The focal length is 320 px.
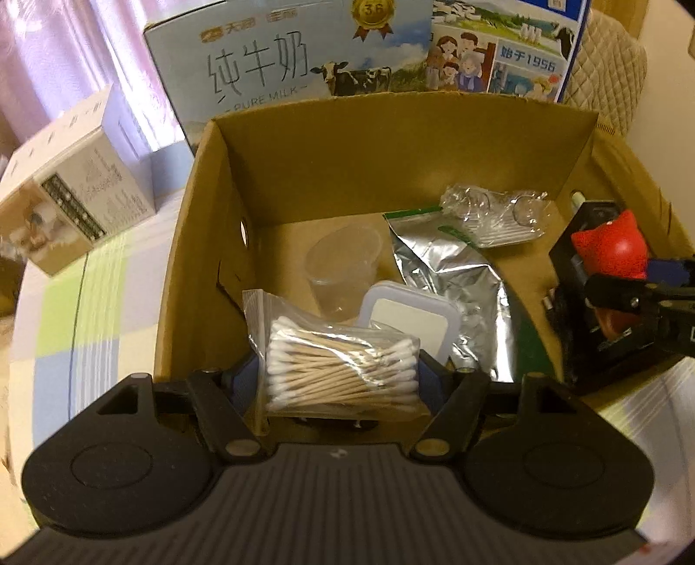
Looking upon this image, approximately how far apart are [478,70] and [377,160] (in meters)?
0.237

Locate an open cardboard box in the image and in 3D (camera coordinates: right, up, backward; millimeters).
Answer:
[391, 144], at (39, 99, -227)

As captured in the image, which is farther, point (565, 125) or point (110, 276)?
point (110, 276)

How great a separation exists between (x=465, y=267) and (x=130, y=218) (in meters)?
0.341

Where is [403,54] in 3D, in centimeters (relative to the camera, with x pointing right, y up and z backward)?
(6.6, 22.9, -27.4)

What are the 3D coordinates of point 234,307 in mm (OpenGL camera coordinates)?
(-67, -20, -199)

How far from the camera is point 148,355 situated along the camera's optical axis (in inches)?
9.55

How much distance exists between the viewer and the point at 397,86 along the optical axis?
309 mm

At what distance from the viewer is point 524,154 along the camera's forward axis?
237 millimetres

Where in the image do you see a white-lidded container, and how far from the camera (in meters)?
(408, 319), 0.196 meters

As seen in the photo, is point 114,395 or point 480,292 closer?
point 114,395

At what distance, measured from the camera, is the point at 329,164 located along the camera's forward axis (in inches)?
9.43

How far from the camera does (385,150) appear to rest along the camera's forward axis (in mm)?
233

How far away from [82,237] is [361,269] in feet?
1.049

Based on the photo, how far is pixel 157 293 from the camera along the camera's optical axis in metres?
0.272

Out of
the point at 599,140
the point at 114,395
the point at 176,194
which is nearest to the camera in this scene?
the point at 114,395

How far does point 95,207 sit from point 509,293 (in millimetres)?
390

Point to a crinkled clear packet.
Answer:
[495,213]

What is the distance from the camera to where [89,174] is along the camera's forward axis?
0.234 metres

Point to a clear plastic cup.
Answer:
[342, 265]

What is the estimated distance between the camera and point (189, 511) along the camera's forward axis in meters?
0.039
